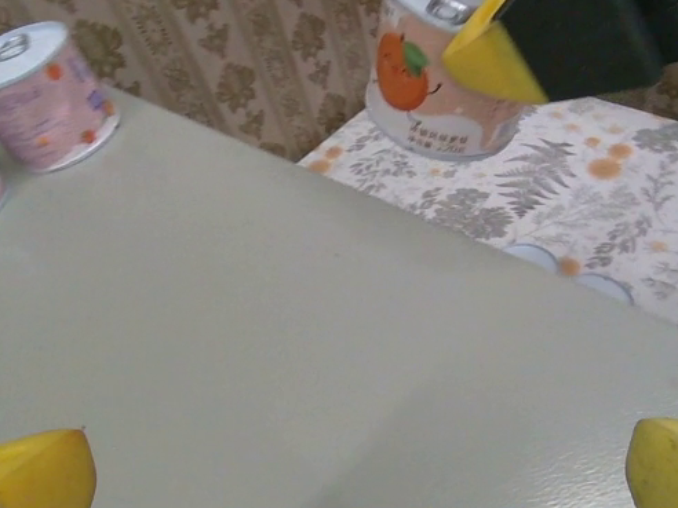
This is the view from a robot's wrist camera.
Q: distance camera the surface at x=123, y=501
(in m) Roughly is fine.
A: roughly 0.19 metres
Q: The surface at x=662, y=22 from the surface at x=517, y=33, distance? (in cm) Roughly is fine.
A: roughly 4 centimetres
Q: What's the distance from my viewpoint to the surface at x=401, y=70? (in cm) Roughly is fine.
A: roughly 21 centimetres
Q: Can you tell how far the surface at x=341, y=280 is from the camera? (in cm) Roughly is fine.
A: roughly 23 centimetres
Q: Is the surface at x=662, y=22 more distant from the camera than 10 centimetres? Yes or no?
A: yes
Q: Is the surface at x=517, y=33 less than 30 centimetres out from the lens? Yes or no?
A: yes
